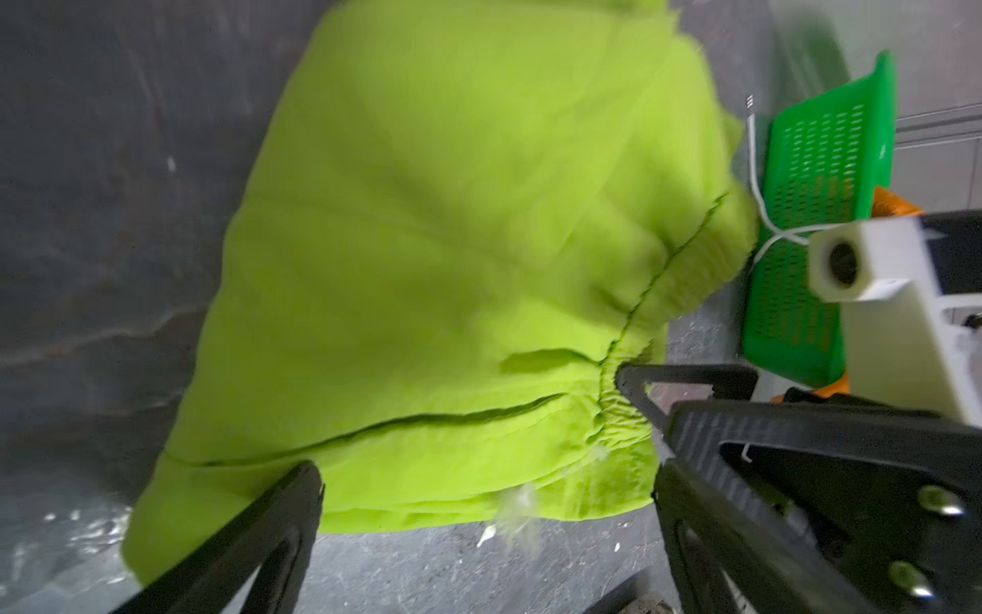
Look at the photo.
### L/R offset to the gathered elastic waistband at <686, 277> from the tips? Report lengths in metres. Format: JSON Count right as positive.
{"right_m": 0.114}

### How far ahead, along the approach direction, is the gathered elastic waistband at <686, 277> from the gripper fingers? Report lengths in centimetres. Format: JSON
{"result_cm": 11.7}

